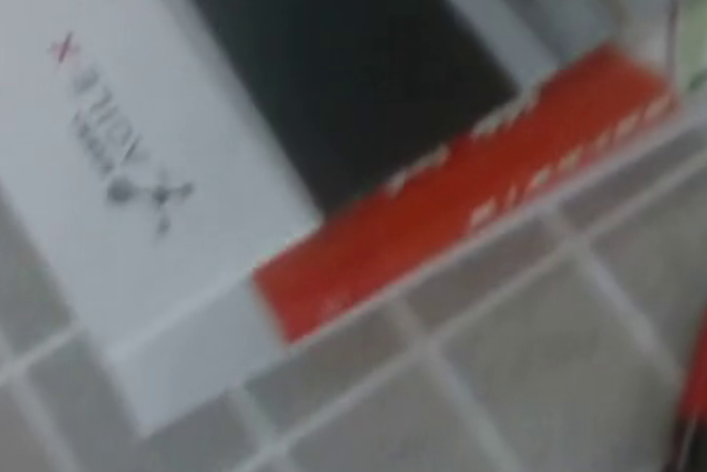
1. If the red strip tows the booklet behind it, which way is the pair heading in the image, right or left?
right
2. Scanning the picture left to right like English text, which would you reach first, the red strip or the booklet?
the booklet
